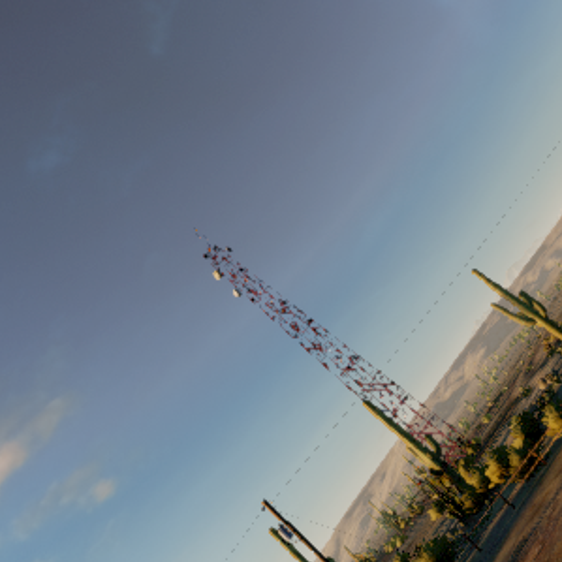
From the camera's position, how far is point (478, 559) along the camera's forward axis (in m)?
27.6

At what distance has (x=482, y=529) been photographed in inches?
1267

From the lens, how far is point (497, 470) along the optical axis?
3396 cm

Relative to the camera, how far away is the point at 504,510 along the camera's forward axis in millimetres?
29252
